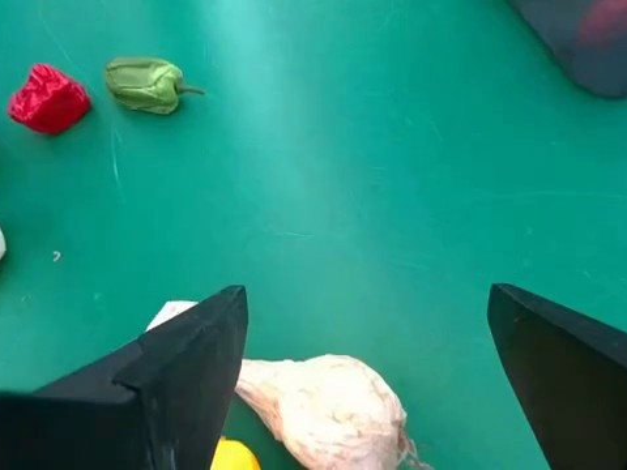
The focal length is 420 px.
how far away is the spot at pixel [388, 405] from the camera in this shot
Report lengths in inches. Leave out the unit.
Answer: 5.3
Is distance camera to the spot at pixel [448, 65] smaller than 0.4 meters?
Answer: yes
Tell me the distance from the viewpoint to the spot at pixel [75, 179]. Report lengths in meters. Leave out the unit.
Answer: 0.214
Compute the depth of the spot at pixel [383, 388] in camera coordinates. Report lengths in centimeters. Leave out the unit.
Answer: 13.8
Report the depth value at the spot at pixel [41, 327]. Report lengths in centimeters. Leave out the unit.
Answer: 18.4
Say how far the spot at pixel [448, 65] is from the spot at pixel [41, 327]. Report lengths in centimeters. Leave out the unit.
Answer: 24.7
